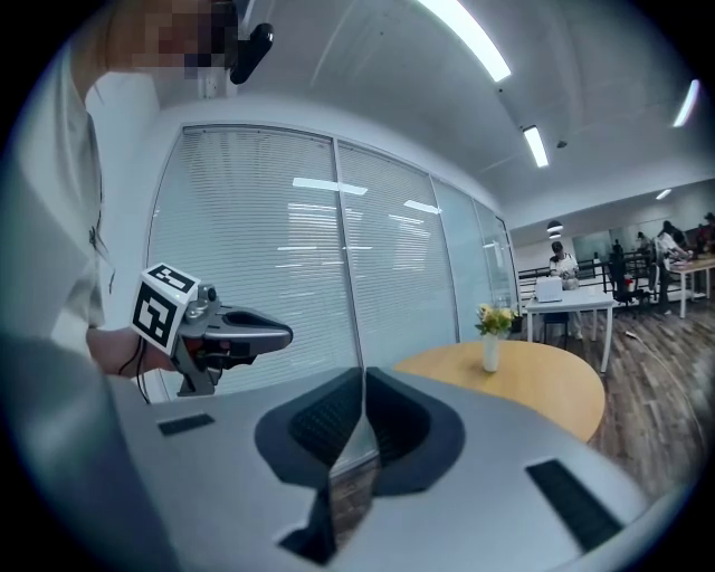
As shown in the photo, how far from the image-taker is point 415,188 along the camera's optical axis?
1.456 meters

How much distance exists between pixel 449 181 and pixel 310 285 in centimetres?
215.5

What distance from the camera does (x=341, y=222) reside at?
3.329 feet

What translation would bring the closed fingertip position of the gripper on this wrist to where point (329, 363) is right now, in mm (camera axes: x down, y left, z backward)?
(390, 181, -776)

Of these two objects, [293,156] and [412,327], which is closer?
[293,156]

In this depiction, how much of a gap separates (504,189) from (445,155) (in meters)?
2.594

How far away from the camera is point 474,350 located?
0.906 m

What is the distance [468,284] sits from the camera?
174.7 cm

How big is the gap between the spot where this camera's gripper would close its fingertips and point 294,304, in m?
0.808

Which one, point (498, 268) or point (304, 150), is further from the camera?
point (498, 268)

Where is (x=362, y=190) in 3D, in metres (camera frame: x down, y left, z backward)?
(-0.679, 0.001, -1.124)

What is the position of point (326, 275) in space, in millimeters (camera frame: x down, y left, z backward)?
(-52, 203, -940)

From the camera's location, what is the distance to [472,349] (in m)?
0.926

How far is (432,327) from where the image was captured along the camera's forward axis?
4.416 ft

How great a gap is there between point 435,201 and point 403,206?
1.783ft

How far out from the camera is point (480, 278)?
197.1cm

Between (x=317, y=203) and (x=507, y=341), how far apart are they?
1.490m

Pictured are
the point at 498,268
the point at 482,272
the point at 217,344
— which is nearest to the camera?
the point at 217,344

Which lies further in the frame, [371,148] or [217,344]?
[371,148]

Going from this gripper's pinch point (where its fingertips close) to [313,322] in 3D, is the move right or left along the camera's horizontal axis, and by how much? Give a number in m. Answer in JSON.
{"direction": "left", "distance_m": 0.257}

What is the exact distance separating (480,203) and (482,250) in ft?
3.419

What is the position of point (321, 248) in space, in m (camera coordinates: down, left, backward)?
(-0.206, 0.238, -0.939)

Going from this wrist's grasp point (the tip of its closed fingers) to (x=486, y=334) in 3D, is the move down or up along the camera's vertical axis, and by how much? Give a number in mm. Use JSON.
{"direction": "down", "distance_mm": 175}

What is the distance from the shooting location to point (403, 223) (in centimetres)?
129.9

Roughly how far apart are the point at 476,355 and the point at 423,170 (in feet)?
5.883

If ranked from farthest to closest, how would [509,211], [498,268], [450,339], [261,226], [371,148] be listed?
1. [509,211]
2. [498,268]
3. [450,339]
4. [371,148]
5. [261,226]

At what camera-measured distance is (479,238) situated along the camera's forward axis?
2.131 meters
